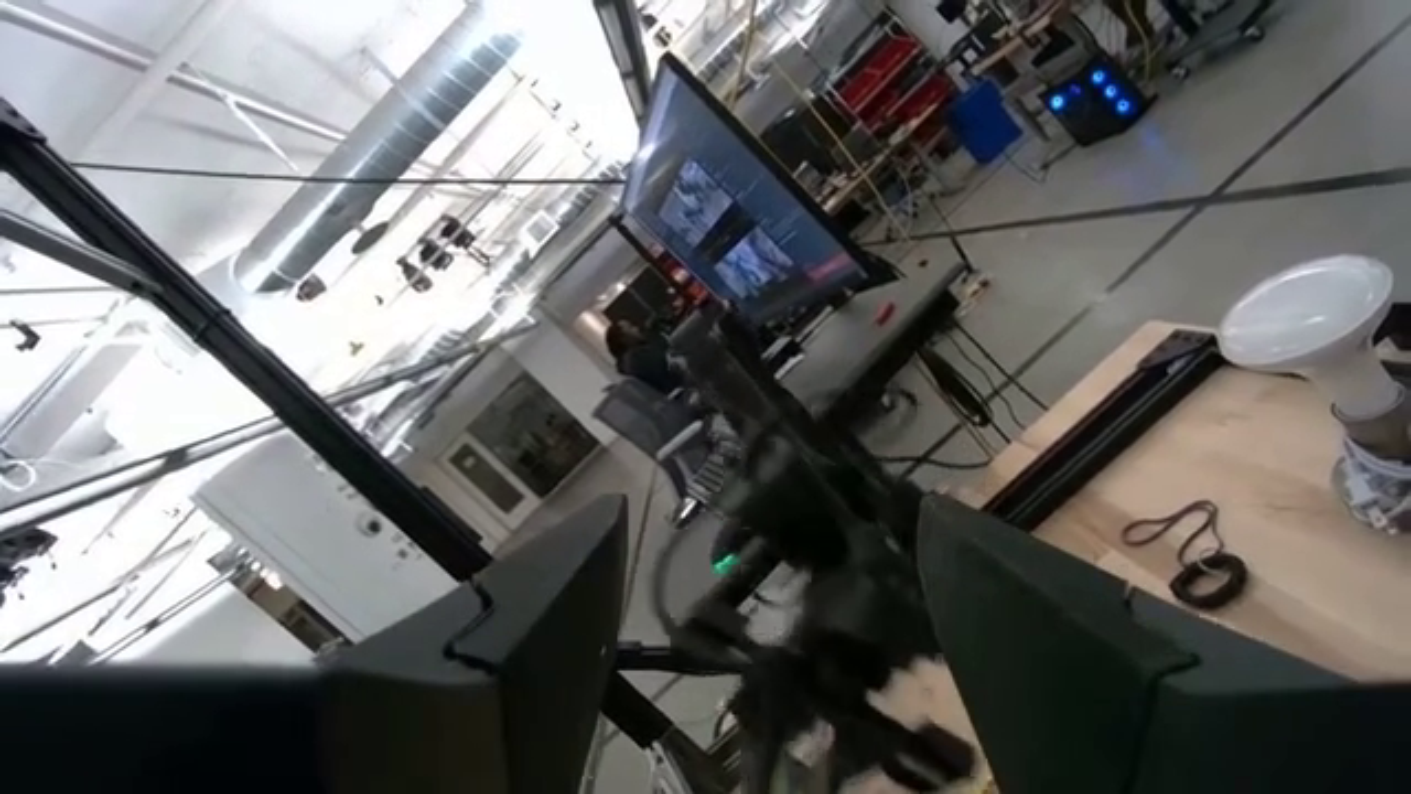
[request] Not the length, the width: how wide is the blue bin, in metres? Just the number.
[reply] 0.38
